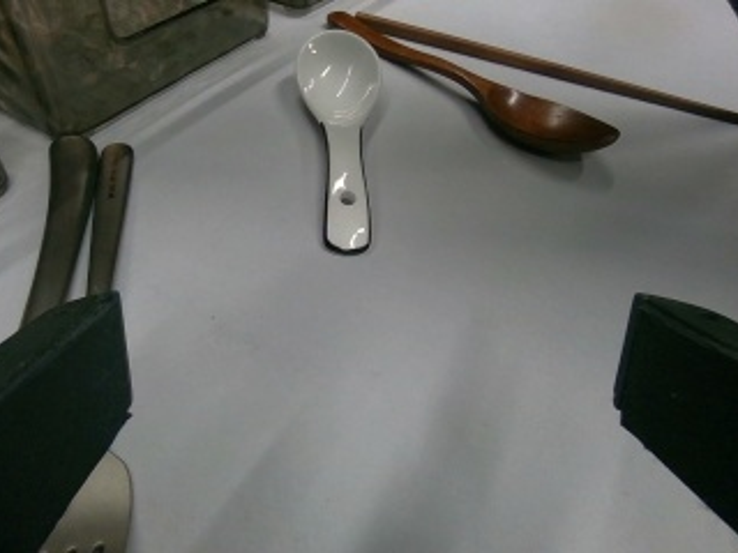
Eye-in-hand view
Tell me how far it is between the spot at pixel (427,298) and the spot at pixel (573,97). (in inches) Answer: approximately 7 inches
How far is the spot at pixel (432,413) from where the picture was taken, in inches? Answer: approximately 6 inches
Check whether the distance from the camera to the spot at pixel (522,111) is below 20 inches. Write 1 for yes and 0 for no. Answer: 1
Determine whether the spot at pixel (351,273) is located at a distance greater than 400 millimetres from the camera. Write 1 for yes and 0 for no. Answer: 0
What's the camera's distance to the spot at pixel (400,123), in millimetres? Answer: approximately 249 millimetres
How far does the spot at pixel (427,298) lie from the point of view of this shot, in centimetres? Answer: approximately 18 centimetres
